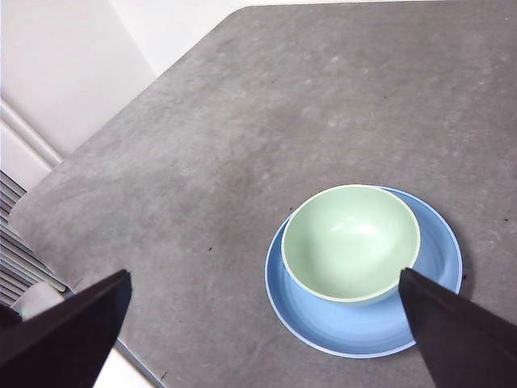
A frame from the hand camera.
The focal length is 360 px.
Using the gripper's own axes, the move from the fingertips to the blue plate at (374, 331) is 10.5cm to the right, 18.1cm down and 17.8cm forward.
To bring the tool in line with the green bowl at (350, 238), nudge it right.
Only counting the approach direction, the green bowl is forward of the fingertip plane by 27.2cm.
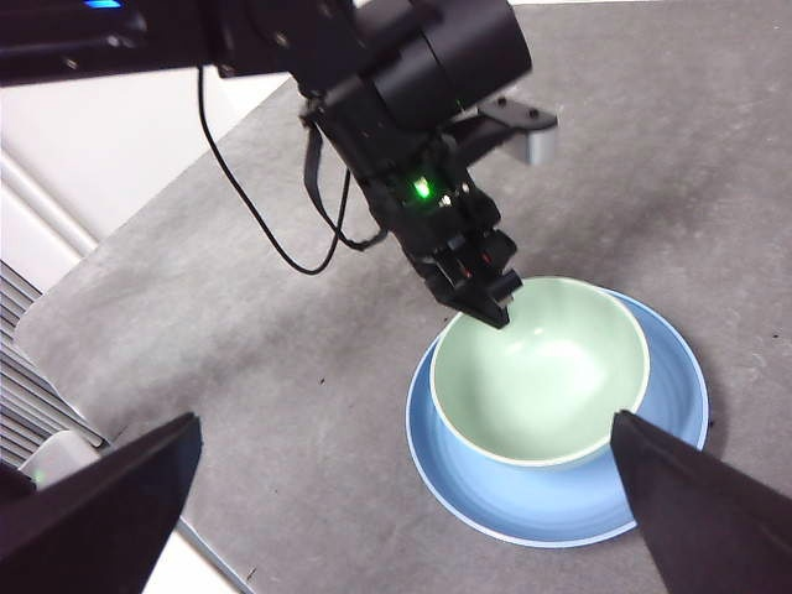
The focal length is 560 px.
Using the gripper's own axes, the move from the fingertips to the blue plate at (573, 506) is 10.5cm to the right, 18.0cm down and 17.6cm forward.
To bring the tool in line with the green bowl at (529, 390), nudge it right.
Only counting the approach direction, the green bowl is forward of the fingertip plane by 24.8cm.
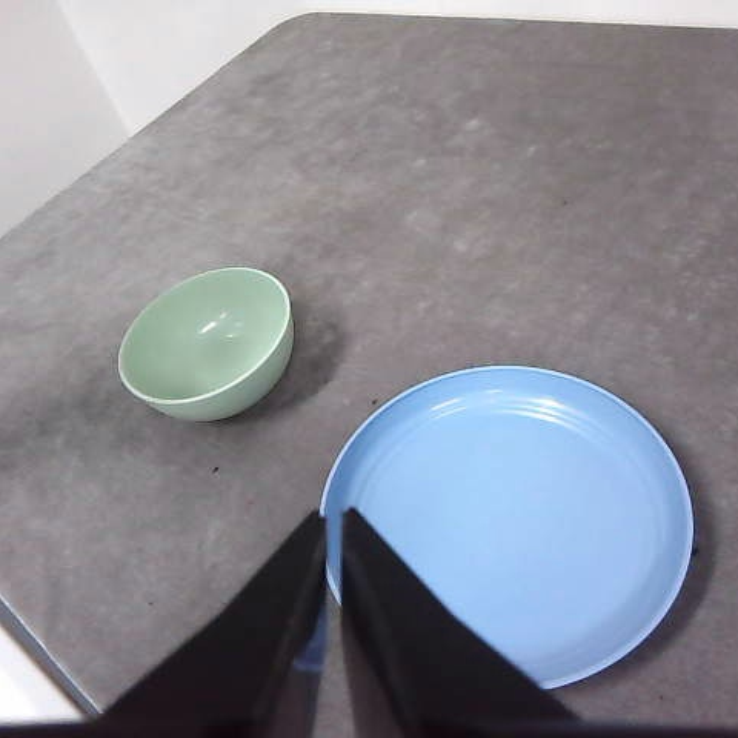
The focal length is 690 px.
To bring the tool in line with the blue plate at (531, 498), nudge it right.
Only counting the approach direction, the blue plate is forward of the fingertip plane by 24.6cm.
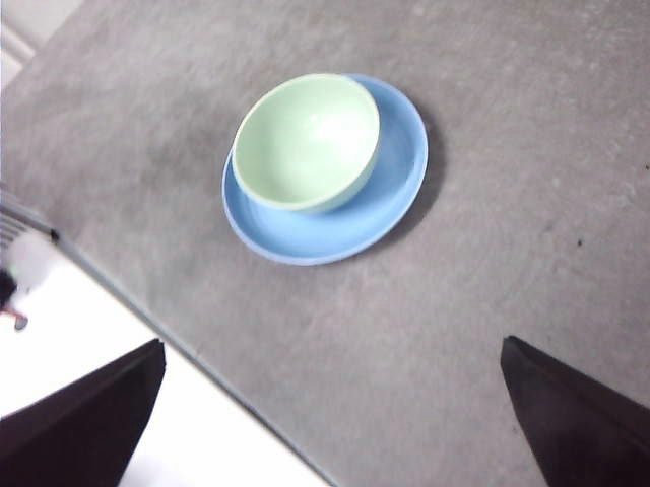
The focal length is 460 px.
To bring the tool in line with the green bowl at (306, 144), nudge it left.
Only counting the approach direction, the green bowl is forward of the fingertip plane by 35.1cm.
